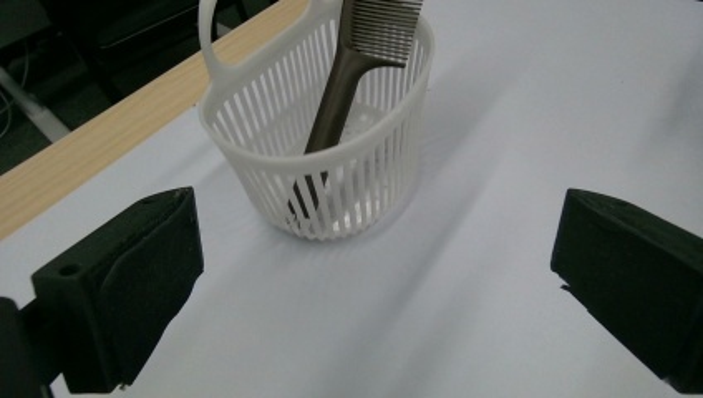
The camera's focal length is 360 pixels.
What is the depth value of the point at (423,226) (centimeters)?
23.6 centimeters

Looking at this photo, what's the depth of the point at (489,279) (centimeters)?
21.3 centimeters

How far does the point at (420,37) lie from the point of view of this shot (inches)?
8.3 inches

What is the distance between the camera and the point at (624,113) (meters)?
0.283 meters

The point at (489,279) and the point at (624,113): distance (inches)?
7.5 inches

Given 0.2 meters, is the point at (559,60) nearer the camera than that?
no

